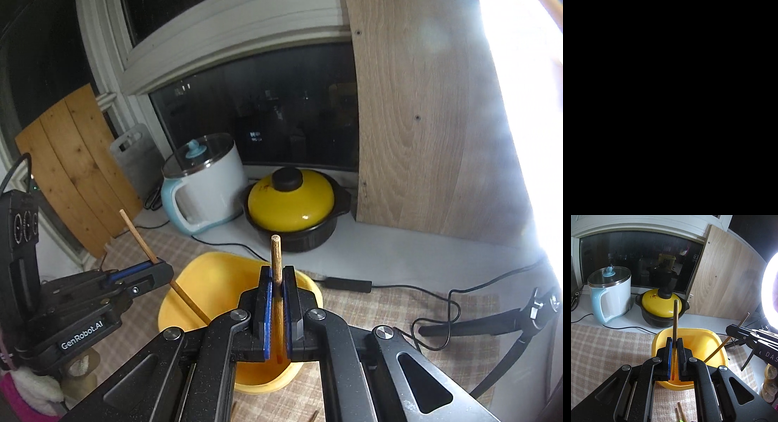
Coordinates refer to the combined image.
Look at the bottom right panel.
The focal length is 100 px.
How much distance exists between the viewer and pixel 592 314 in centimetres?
29.6

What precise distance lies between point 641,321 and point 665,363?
0.299 m

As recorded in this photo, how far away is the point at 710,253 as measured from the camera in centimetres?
29.0

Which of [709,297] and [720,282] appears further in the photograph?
[709,297]

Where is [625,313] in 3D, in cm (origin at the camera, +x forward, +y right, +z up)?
(34.7, -19.1, 2.0)

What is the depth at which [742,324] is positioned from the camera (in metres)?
0.540

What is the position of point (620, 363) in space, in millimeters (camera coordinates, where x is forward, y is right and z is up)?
(227, -151, -127)

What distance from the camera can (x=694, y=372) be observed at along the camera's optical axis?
67 millimetres

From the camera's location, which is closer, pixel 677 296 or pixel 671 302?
pixel 671 302

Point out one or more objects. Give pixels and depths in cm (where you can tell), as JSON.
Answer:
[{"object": "checked mat", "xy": [594, 350], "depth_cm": 21.5}, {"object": "wooden chopstick", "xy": [675, 318]}, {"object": "yellow bowl", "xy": [697, 340], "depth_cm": 22.7}, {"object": "yellow-lidded black pot", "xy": [662, 310], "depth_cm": 29.8}]

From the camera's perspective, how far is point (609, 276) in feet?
0.816

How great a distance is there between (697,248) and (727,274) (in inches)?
7.09

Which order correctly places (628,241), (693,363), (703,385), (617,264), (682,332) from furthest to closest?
(617,264), (628,241), (682,332), (693,363), (703,385)

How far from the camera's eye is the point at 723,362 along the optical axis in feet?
0.550

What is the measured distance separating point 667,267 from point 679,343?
1.336 feet

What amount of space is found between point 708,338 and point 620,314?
306mm

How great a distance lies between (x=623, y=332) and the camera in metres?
0.298

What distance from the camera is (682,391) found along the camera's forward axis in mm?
218
